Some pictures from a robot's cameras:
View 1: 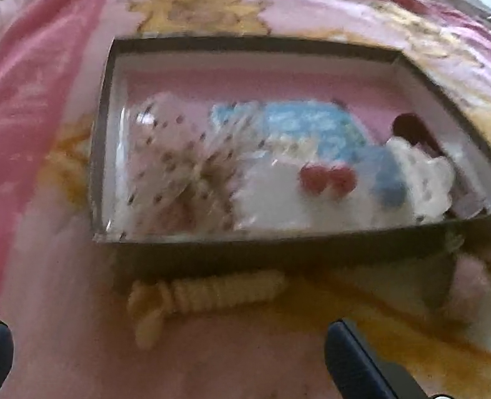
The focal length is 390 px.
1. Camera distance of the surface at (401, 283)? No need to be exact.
22 cm
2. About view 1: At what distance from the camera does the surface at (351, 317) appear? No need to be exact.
20 cm
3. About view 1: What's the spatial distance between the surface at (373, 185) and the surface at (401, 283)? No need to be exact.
6 cm
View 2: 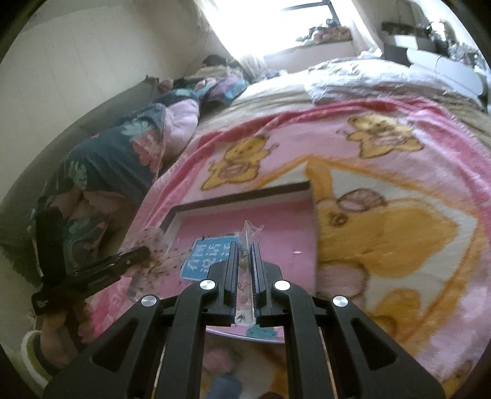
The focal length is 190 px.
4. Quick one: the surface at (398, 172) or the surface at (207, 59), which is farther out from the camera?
the surface at (207, 59)
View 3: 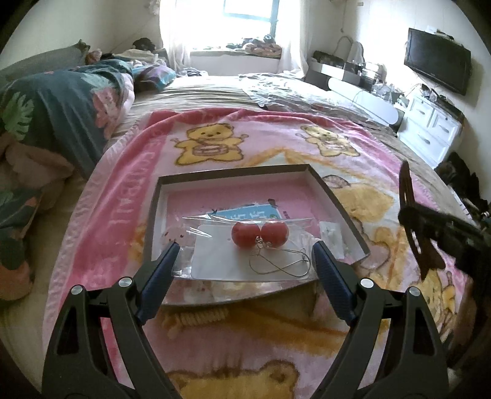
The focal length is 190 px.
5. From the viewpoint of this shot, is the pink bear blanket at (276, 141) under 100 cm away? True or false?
true
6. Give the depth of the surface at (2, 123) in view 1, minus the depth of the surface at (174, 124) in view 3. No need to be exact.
-27 cm
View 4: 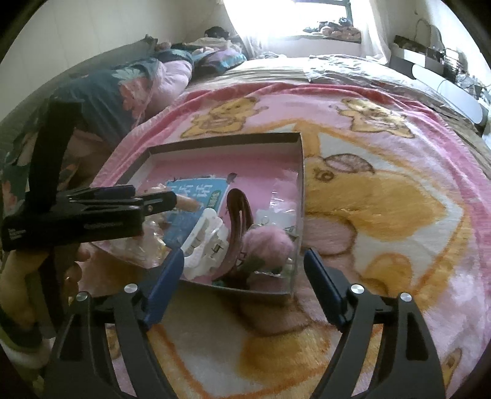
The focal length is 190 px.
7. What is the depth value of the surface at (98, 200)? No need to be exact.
11 cm
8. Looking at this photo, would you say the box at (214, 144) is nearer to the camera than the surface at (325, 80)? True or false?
true
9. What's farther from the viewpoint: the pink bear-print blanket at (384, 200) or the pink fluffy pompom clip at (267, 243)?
the pink bear-print blanket
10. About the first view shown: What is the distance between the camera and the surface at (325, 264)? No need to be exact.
21 cm
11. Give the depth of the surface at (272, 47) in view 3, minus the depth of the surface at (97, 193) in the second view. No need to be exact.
165 cm
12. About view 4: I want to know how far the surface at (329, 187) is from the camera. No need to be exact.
23 cm
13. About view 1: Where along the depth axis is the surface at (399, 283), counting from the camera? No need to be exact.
22 cm
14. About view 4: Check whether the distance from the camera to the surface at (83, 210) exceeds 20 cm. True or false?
false
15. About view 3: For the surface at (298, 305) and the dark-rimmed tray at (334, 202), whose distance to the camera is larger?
the dark-rimmed tray at (334, 202)
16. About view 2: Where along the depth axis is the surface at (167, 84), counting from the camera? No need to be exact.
166 cm
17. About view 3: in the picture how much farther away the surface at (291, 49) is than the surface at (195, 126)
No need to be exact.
155 cm
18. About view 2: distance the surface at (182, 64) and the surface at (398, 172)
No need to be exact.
307 cm
